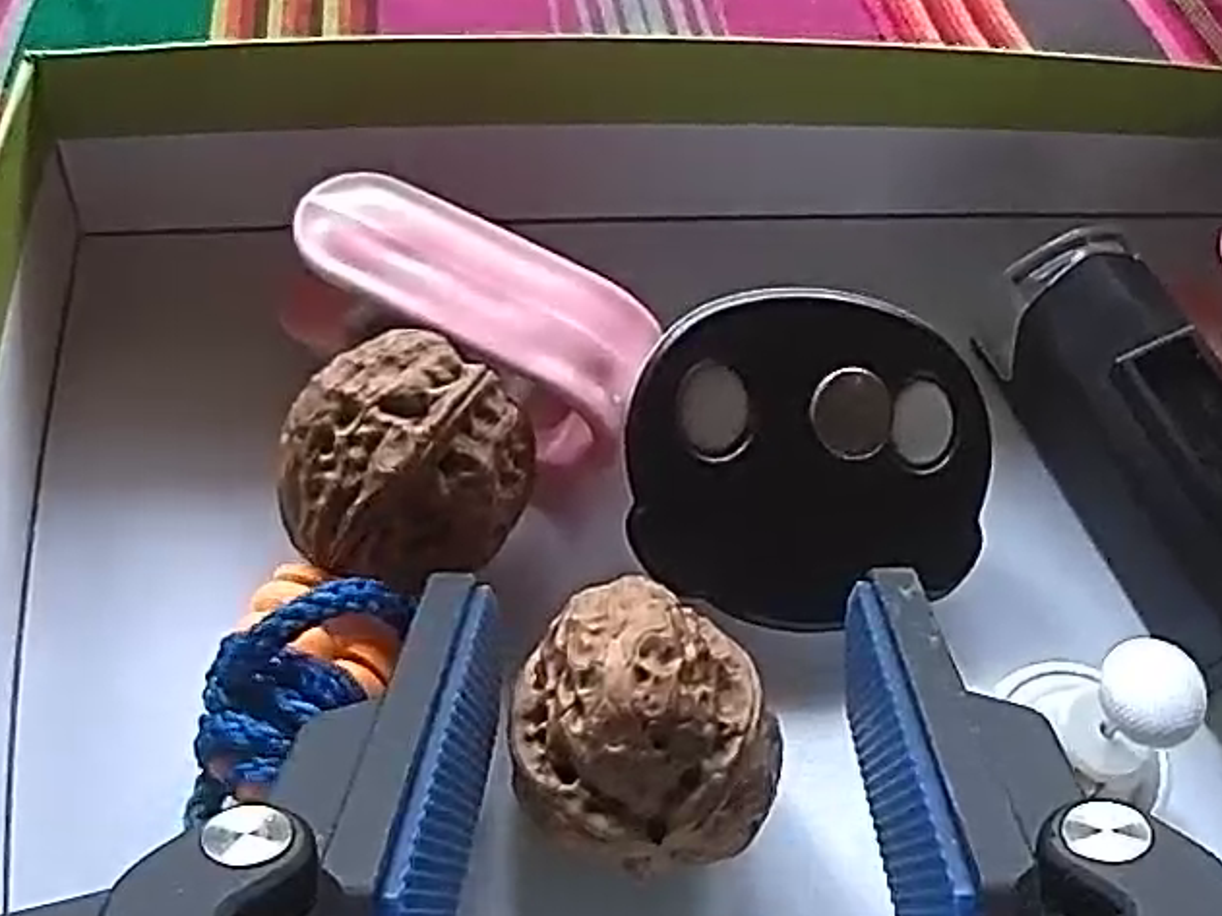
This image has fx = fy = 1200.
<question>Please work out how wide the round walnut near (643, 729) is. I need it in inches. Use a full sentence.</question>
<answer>The span of the round walnut near (643, 729) from edge to edge is 1.1 inches.</answer>
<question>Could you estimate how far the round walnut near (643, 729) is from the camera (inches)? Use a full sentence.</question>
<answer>From the lens, the round walnut near (643, 729) is about 4.1 inches away.</answer>
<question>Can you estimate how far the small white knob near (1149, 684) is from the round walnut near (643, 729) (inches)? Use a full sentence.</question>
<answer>Measured point to point, the round walnut near (643, 729) and the small white knob near (1149, 684) are 2.0 inches apart.</answer>
